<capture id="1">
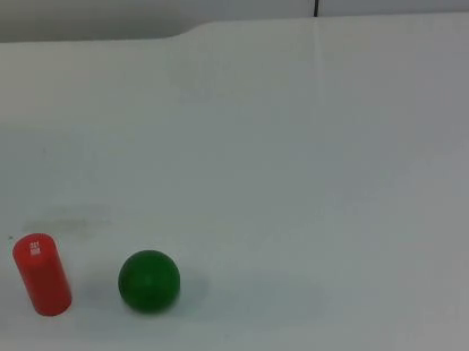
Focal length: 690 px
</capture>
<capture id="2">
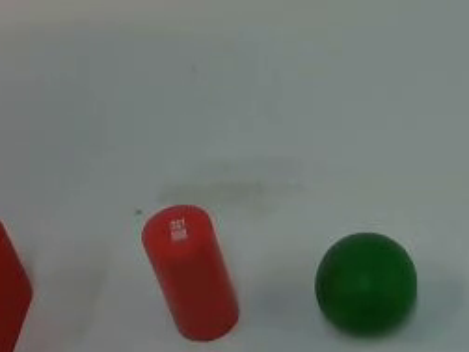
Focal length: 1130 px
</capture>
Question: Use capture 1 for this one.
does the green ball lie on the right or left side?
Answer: left

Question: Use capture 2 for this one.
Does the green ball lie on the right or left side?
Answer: right

